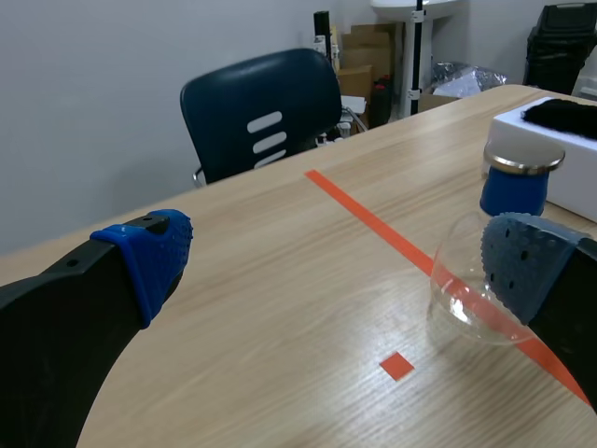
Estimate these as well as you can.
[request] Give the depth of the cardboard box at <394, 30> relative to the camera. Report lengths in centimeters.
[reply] 235.9
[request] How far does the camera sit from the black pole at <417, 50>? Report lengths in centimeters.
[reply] 124.6
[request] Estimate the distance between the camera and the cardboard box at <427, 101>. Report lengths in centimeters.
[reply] 224.1
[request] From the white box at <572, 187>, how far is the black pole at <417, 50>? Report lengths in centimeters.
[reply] 101.9
